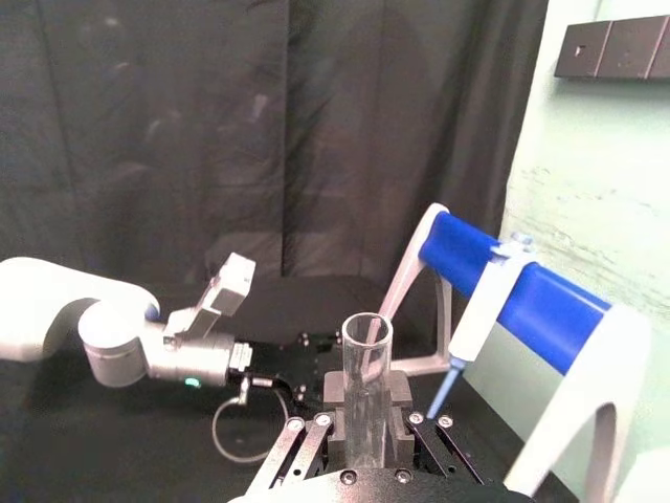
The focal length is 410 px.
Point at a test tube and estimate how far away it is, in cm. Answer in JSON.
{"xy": [366, 330], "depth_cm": 16.5}
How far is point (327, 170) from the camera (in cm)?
85.0
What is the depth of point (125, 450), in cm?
46.0
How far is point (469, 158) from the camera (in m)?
0.88
